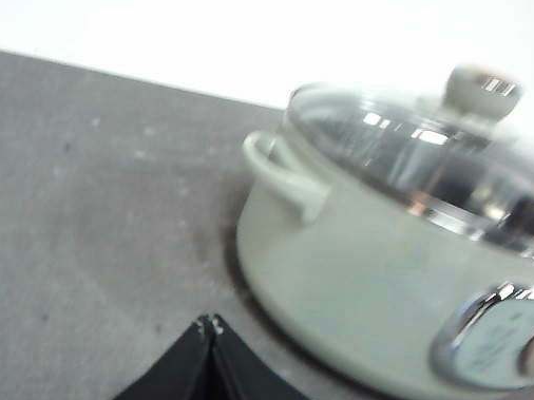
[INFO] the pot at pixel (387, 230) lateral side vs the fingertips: right
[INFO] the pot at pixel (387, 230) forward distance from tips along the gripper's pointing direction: 0.132 m
